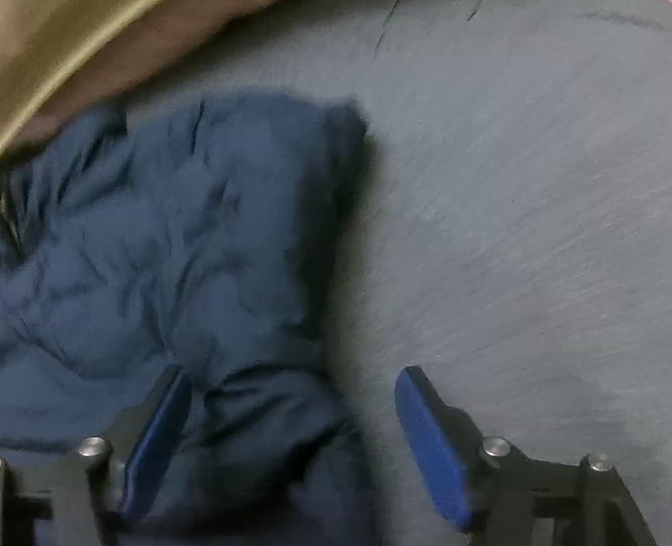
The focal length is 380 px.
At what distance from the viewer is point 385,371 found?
0.143m

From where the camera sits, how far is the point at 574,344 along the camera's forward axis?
12.8cm

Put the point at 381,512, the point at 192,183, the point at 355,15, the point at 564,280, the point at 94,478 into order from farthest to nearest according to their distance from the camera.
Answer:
the point at 355,15 > the point at 192,183 > the point at 564,280 > the point at 381,512 > the point at 94,478

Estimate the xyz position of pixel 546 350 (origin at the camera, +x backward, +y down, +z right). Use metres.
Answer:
(-0.130, 0.030, 0.083)

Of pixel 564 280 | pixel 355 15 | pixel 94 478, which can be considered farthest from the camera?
pixel 355 15

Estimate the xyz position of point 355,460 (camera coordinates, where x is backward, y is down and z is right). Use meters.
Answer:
(-0.116, 0.062, 0.008)

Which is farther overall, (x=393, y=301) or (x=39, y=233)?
(x=39, y=233)

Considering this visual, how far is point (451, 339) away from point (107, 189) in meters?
0.217

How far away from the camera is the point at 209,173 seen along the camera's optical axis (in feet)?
0.585

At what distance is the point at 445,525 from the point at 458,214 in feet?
0.429

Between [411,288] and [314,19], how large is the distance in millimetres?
307

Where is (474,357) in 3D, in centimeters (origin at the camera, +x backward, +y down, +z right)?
(-13.7, 3.2, 5.4)

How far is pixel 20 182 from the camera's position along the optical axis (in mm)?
218

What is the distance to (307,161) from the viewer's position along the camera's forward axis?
16.2cm

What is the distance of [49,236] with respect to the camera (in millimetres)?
214

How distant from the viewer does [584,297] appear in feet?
0.443

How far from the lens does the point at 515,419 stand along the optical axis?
121 mm

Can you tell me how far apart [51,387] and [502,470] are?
0.205 metres

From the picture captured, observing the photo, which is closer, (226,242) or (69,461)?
(69,461)

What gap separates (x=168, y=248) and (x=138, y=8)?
286mm

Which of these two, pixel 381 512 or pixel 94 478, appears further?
pixel 381 512

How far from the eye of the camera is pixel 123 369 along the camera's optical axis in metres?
0.143

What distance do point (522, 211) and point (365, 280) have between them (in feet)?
0.267
